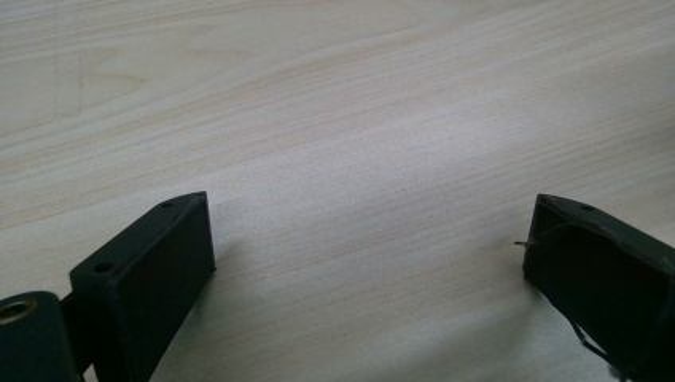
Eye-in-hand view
the spot at column 414, row 166 z-depth	11.7 centimetres
closer to camera (the spot at column 85, row 206 vs the spot at column 616, row 58)	the spot at column 85, row 206
the spot at column 483, row 110–the spot at column 405, row 338 distance	8.5 centimetres
distance from camera to the spot at column 483, row 110	12.7 centimetres
Euclidean distance the spot at column 316, row 88 to the spot at column 580, row 67	10.5 centimetres
camera range to the spot at column 405, row 338	9.4 centimetres
depth reading for the spot at column 580, row 67	13.6 centimetres
